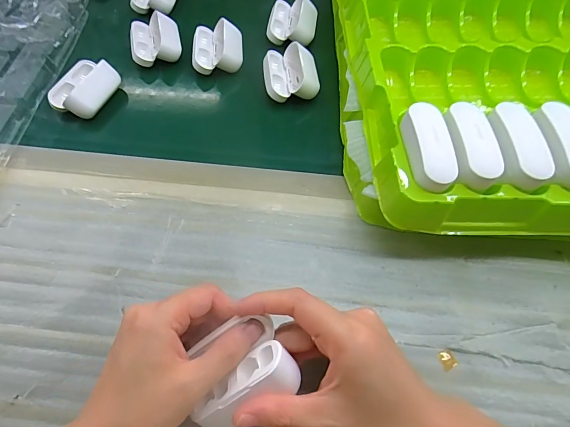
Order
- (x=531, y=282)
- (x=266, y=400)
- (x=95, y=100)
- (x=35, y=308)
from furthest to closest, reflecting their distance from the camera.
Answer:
(x=95, y=100) > (x=531, y=282) > (x=35, y=308) > (x=266, y=400)

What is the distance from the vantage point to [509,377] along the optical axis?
256mm

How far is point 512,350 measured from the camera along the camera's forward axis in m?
0.264

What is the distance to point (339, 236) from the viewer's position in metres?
0.299

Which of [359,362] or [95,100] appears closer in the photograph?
[359,362]

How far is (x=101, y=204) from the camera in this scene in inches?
11.64

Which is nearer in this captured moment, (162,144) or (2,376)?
(2,376)

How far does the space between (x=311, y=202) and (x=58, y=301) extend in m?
0.212

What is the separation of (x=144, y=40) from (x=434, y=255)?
36.7 cm

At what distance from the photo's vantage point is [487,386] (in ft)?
0.829

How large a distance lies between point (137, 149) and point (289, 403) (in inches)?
11.73

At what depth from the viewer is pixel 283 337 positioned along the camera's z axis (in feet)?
0.685

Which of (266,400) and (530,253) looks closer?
(266,400)

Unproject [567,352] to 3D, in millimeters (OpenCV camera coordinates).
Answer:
(189, 94, 265)

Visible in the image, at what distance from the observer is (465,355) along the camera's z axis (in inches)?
10.24

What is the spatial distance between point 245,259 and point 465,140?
173mm

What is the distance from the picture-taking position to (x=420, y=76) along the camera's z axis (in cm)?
33.4

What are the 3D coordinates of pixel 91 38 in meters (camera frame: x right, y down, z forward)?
(-0.265, -0.238, 0.474)

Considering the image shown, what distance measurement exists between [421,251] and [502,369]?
92 millimetres

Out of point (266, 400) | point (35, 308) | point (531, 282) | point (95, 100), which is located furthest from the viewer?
point (95, 100)

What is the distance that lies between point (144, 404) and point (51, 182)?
22.7cm

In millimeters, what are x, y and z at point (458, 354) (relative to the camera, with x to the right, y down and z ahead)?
(117, 96, 260)

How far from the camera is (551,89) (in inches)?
13.23
